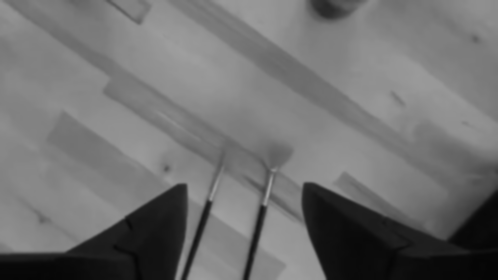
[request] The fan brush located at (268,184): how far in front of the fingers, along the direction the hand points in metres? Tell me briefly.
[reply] 0.092 metres.
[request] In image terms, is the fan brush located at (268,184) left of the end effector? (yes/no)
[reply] no
